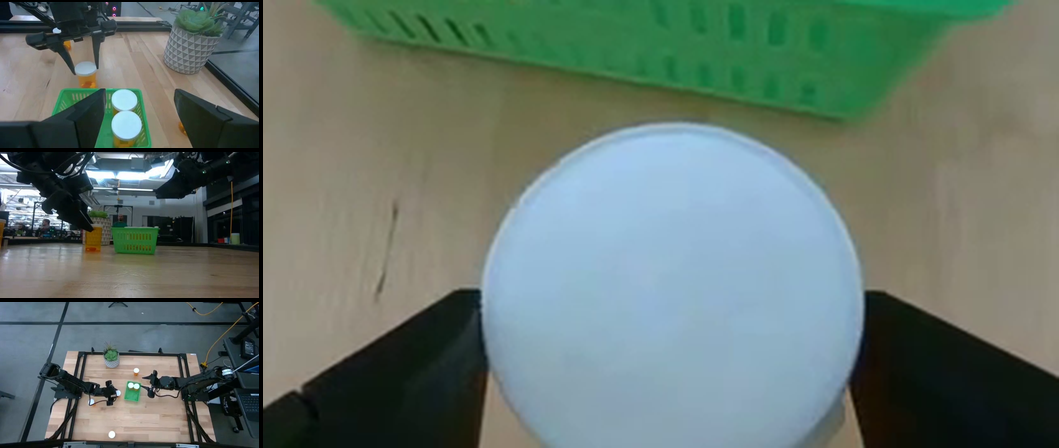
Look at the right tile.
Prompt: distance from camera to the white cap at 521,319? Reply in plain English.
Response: The white cap at 521,319 sits about 97 millimetres away.

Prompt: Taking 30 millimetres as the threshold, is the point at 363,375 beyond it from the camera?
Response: yep

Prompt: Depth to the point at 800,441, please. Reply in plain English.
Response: Roughly 93 millimetres.

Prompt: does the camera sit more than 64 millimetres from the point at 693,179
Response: yep

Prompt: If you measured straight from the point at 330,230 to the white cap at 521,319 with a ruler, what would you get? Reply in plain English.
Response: It's about 98 millimetres.

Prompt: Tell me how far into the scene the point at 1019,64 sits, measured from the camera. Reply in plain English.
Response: Approximately 184 millimetres.

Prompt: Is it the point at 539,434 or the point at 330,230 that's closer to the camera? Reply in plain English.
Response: Pretty sure it's the point at 539,434.

